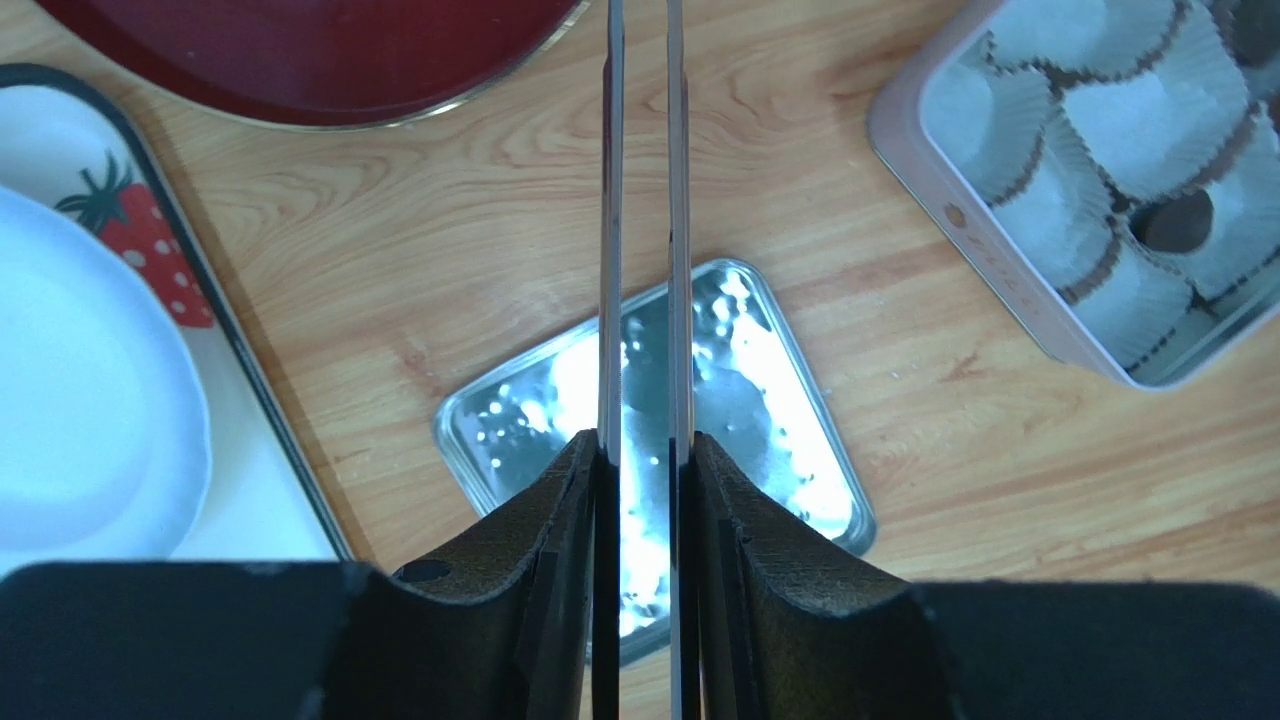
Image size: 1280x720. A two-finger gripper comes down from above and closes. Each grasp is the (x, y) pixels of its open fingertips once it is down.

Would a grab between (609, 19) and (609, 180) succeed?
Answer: Yes

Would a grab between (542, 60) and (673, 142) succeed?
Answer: No

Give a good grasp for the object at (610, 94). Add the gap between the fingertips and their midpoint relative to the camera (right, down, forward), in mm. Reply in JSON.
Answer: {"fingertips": [[605, 188], [621, 11]], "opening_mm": 76, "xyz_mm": [-16, -120, 296]}

